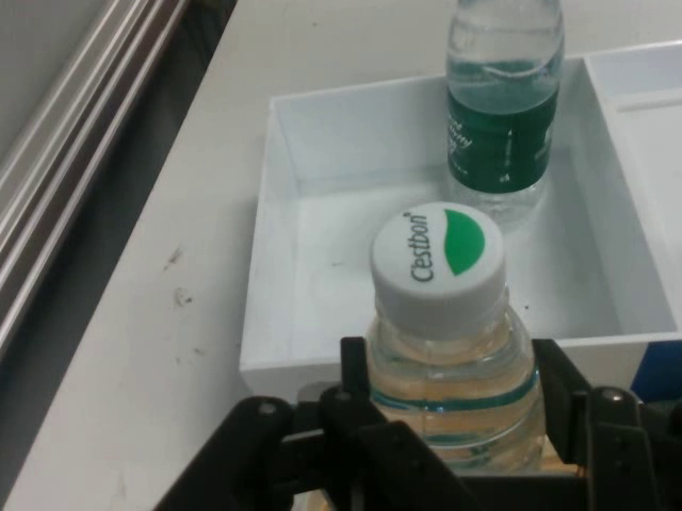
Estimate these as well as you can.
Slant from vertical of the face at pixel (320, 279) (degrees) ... 89
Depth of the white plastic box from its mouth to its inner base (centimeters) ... 7.8
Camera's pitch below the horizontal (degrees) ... 51
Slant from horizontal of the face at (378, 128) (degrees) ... 89
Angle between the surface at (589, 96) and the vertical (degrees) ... 3
